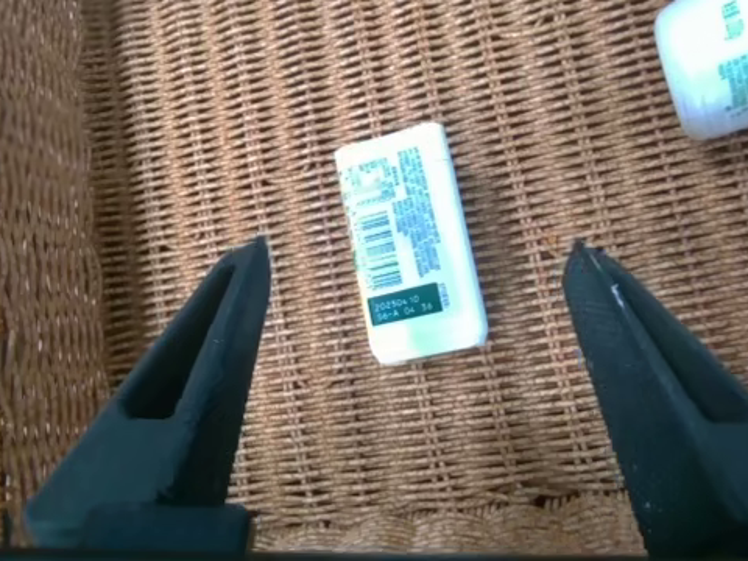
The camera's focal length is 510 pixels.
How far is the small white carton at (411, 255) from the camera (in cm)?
17.9
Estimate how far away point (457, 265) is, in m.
0.173
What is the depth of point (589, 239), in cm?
20.7
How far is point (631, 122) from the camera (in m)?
0.211
